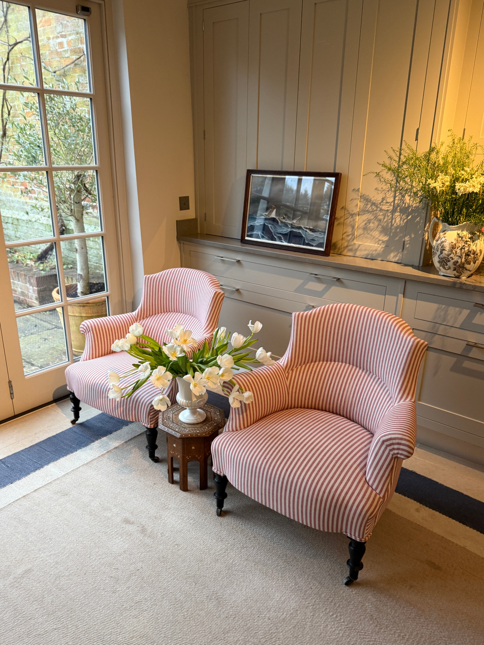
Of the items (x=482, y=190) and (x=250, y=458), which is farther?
(x=482, y=190)

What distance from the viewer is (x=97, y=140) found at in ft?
9.46

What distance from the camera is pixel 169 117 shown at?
123 inches

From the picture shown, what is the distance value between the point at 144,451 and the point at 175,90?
2.33 m

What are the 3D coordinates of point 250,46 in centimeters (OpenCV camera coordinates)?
(5, -169, 285)

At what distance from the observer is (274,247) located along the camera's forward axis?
2.97 metres

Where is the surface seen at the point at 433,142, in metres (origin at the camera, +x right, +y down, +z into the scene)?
(0.95, -0.89, 2.31)

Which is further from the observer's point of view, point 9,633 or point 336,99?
point 336,99

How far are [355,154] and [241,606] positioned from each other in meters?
2.25

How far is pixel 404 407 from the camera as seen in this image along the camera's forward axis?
1.79 metres

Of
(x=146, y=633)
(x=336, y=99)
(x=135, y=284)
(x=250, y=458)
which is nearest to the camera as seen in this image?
(x=146, y=633)

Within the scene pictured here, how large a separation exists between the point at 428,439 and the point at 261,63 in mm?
2414

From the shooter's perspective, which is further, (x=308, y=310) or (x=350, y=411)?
(x=308, y=310)

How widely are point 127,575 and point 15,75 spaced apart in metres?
2.47

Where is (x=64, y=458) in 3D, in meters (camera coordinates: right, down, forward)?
(-0.91, 0.70, 2.40)

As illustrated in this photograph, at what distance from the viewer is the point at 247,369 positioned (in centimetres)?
198

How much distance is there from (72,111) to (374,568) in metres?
2.82

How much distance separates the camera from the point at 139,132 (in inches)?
116

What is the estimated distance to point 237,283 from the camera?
3.13m

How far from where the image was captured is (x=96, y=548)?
6.07 ft

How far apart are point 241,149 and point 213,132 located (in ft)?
0.90

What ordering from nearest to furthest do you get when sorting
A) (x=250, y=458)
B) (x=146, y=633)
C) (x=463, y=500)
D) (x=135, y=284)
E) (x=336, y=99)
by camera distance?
(x=146, y=633) < (x=250, y=458) < (x=463, y=500) < (x=336, y=99) < (x=135, y=284)

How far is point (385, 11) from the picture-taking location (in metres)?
2.31
